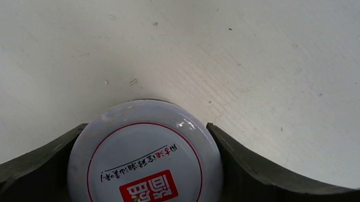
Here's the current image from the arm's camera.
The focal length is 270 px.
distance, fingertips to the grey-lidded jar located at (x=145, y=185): 5.1 cm
